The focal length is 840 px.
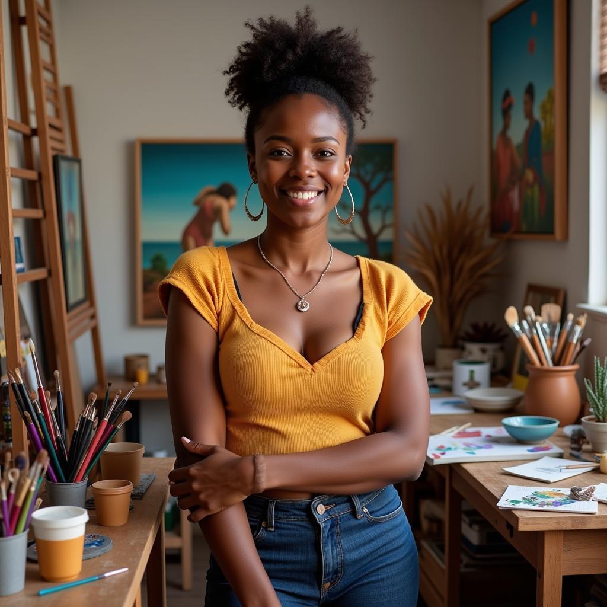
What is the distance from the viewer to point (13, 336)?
220cm

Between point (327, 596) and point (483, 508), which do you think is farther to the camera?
point (483, 508)

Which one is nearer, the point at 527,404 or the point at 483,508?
the point at 483,508

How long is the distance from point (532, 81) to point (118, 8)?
6.28 ft

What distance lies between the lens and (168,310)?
1.64 m

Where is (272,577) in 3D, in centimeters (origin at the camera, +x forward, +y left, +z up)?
(153, 6, -50)

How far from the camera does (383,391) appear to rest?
167 centimetres

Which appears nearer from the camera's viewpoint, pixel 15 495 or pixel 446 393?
pixel 15 495

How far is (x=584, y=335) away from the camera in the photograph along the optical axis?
9.32 ft

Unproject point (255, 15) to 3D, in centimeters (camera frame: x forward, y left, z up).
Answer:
(392, 22, 134)

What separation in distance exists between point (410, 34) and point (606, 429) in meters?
2.33

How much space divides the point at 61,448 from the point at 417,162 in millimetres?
2790

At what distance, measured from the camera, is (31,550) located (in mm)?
1432

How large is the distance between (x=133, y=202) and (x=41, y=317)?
2.82ft

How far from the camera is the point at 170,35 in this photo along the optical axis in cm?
390

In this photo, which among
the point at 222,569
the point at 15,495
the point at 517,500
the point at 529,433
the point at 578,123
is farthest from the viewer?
the point at 578,123

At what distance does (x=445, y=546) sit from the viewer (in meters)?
2.70

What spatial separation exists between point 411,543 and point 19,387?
0.81m

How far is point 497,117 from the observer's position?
3.68 metres

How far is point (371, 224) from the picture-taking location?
156 inches

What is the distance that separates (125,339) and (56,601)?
110 inches

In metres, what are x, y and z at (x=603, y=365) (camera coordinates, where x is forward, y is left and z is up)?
(2.73, -0.97, -0.20)

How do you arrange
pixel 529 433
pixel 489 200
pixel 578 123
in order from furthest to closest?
pixel 489 200, pixel 578 123, pixel 529 433
